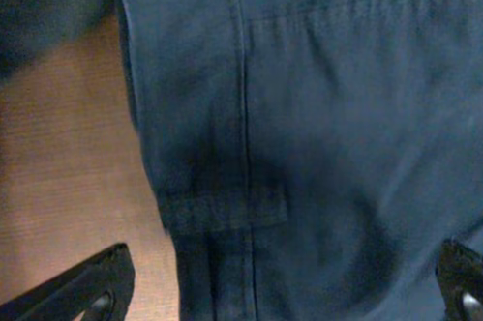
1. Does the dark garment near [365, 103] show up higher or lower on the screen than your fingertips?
higher
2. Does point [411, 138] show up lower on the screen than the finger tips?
no
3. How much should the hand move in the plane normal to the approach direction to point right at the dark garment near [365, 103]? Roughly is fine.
right: 4 centimetres and up: 2 centimetres
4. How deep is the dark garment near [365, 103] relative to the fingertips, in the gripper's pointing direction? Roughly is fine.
8 centimetres
